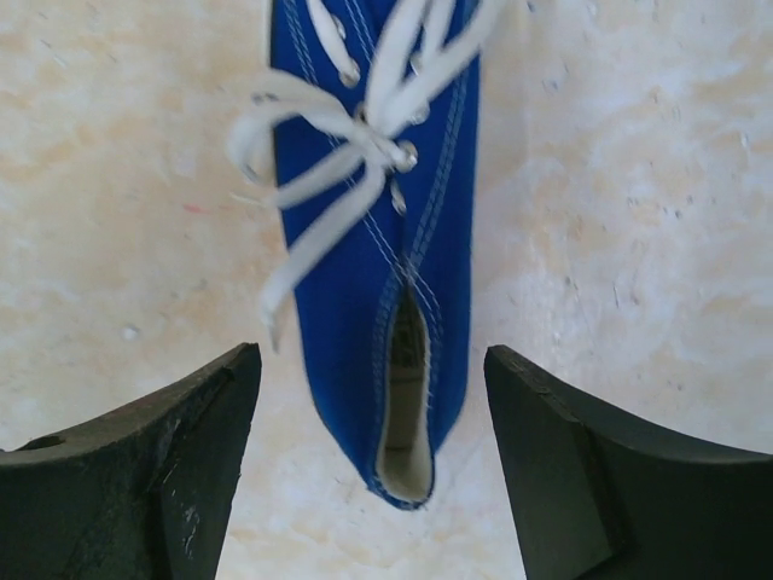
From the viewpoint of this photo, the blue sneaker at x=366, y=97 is 6.4 in away.
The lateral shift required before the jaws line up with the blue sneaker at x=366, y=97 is 0.1 in left.
